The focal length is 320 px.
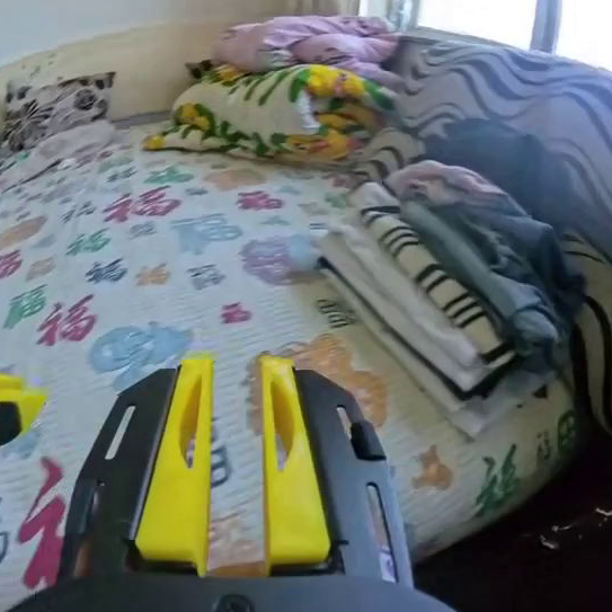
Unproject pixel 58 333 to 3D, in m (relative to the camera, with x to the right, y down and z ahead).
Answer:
(-0.390, 0.028, 0.399)

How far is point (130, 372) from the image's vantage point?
36.7cm

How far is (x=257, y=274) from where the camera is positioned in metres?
0.56

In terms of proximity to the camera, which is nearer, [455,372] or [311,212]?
[455,372]

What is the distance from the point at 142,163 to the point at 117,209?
40.3 centimetres

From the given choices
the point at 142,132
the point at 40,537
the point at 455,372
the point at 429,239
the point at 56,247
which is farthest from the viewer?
the point at 142,132

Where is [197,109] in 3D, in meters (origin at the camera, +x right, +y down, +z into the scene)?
(-0.388, -0.807, 1.116)

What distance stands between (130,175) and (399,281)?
942 millimetres

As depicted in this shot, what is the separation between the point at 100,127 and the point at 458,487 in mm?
1900

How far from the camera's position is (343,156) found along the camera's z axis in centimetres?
102.2

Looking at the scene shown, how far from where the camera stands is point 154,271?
535 mm

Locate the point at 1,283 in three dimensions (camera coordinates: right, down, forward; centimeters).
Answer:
(-64.2, -8.4, 47.8)

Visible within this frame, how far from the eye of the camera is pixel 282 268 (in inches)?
23.01

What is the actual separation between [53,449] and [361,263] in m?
0.50

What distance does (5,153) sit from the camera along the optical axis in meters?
1.11

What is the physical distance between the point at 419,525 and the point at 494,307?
10.94 inches

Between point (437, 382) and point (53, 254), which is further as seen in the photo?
point (53, 254)

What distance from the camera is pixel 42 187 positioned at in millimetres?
895

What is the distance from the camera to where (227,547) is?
0.797 ft

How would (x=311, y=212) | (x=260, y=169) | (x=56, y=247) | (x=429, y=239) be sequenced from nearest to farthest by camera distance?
(x=429, y=239) < (x=56, y=247) < (x=311, y=212) < (x=260, y=169)

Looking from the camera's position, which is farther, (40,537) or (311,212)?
(311,212)

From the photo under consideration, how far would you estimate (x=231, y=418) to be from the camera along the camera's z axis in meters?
0.35

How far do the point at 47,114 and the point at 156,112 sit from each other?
65.4cm
